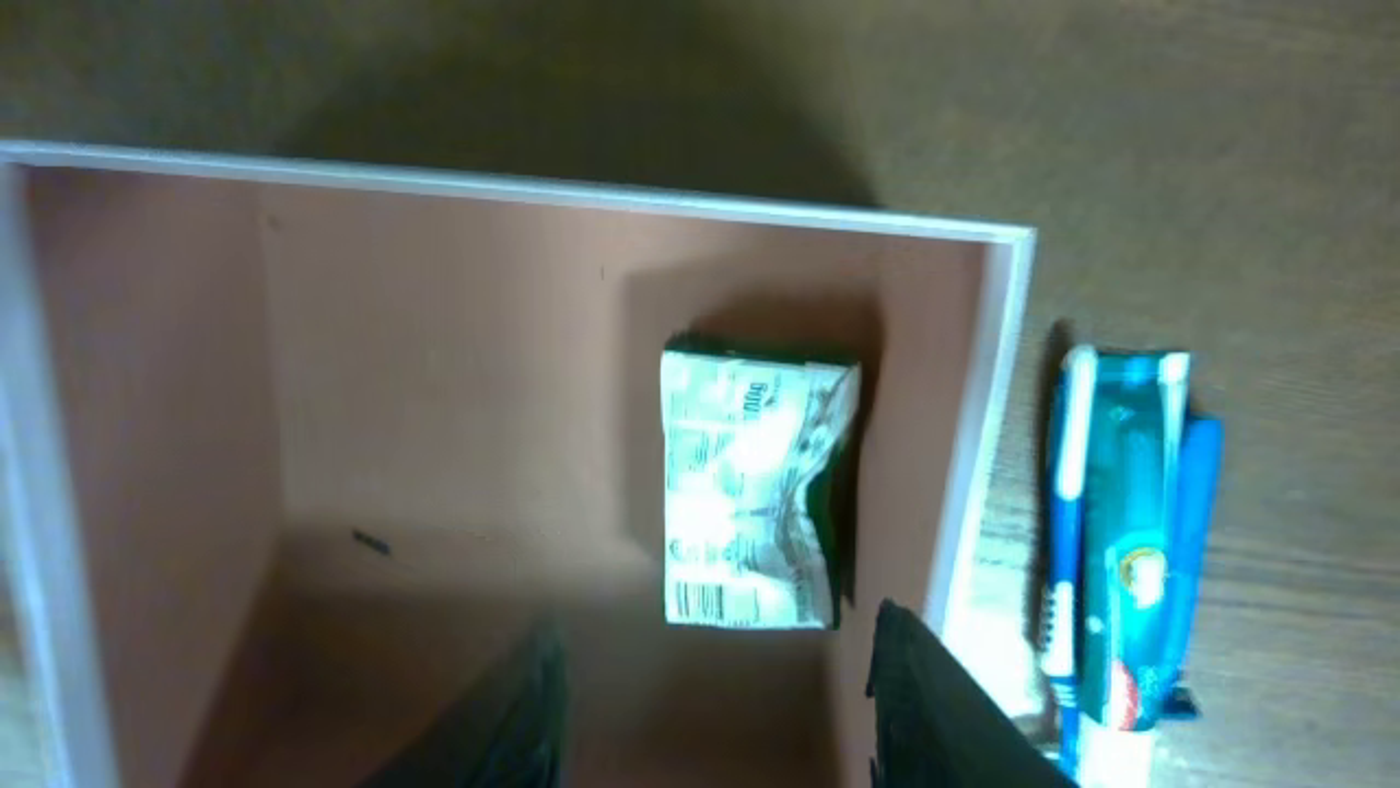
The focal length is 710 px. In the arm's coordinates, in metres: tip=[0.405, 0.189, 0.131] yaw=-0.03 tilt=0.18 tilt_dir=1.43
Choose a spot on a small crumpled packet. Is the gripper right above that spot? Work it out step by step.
Small crumpled packet: pixel (751, 487)
Going straight down, the gripper lands at: (688, 419)
Error right in the image: about 0.019 m
Error up in the image: about -0.019 m
Image right, in the arm's axes = (cos(yaw), sin(yaw)) = (cos(-0.03), sin(-0.03)) = (1.000, -0.030)
Image up, in the arm's axes = (-sin(yaw), cos(yaw)) = (0.030, 1.000)
Move = error right * image right + error up * image up = 0.019 * (1.000, -0.030) + (-0.019) * (0.030, 1.000) = (0.018, -0.020) m
Goal = tip + move = (0.405, 0.189) + (0.018, -0.020) = (0.423, 0.169) m
Length of the move = sqrt(0.018^2 + (-0.020)^2) = 0.027 m
Lined up (within 0.02 m)? 0.027 >= 0.02, so no
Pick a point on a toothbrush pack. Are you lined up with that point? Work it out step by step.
Toothbrush pack: pixel (1121, 537)
Going straight down, the gripper lands at: (688, 419)
Error right in the image: about 0.139 m
Error up in the image: about -0.043 m
Image right, in the arm's axes = (cos(yaw), sin(yaw)) = (cos(-0.03), sin(-0.03)) = (1.000, -0.030)
Image up, in the arm's axes = (-sin(yaw), cos(yaw)) = (0.030, 1.000)
Move = error right * image right + error up * image up = 0.139 * (1.000, -0.030) + (-0.043) * (0.030, 1.000) = (0.138, -0.047) m
Goal = tip + move = (0.405, 0.189) + (0.138, -0.047) = (0.543, 0.142) m
Length of the move = sqrt(0.138^2 + (-0.047)^2) = 0.146 m
Lined up (within 0.02 m)? 0.146 >= 0.02, so no
